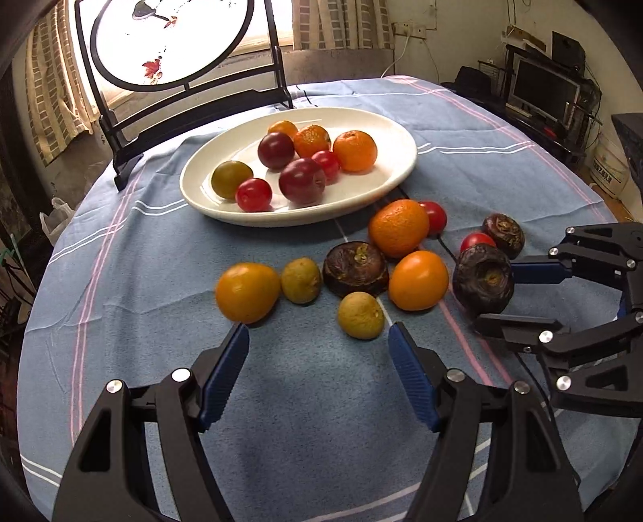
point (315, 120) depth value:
31 centimeters
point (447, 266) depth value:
17 centimeters
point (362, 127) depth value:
29 centimeters
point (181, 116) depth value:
35 centimeters
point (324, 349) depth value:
14 centimeters
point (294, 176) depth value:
18 centimeters
